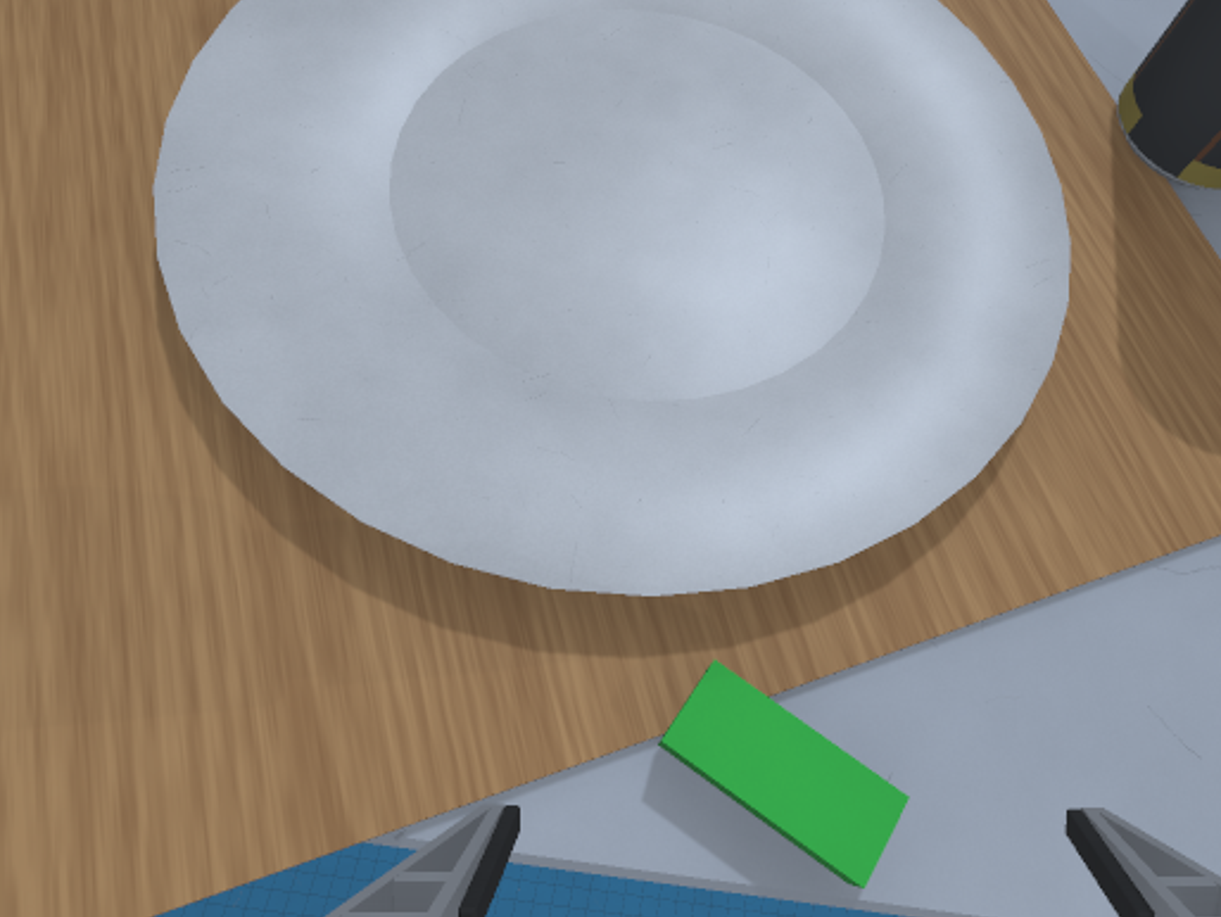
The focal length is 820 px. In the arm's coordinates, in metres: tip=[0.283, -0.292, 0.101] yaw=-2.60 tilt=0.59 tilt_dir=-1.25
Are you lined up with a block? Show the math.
Block: pixel (785, 773)
Going straight down, the gripper lands at: (740, 815)
Offset right in the picture ≈ 0.007 m
Offset up in the picture ≈ 0.008 m
Picture right, in the arm's axes = (cos(yaw), sin(yaw)) = (cos(-2.60), sin(-2.60)) = (-0.857, -0.516)
Picture up, in the arm's axes = (-sin(yaw), cos(yaw)) = (0.516, -0.857)
Move = offset right × picture right + offset up × picture up = 0.007 × (-0.857, -0.516) + 0.008 × (0.516, -0.857) = (-0.002, -0.010) m
Goal = tip + move = (0.283, -0.292) + (-0.002, -0.010) = (0.281, -0.302) m
Length of the move = √((-0.002)² + (-0.010)²) = 0.010 m
Lined up (within 0.02 m)? 0.010 < 0.02, so yes
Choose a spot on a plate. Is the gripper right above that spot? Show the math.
Plate: pixel (611, 234)
Going straight down, the gripper lands at: (740, 815)
Offset right in the picture ≈ -0.037 m
Offset up in the picture ≈ 0.144 m
Picture right, in the arm's axes = (cos(yaw), sin(yaw)) = (cos(-2.60), sin(-2.60)) = (-0.857, -0.516)
Picture up, in the arm's axes = (-sin(yaw), cos(yaw)) = (0.516, -0.857)
Move = offset right × picture right + offset up × picture up = -0.037 × (-0.857, -0.516) + 0.144 × (0.516, -0.857) = (0.106, -0.104) m
Goal = tip + move = (0.283, -0.292) + (0.106, -0.104) = (0.389, -0.396) m
Length of the move = √(0.106² + (-0.104)²) = 0.148 m
Lined up (within 0.02 m)? 0.148 ≥ 0.02, so no
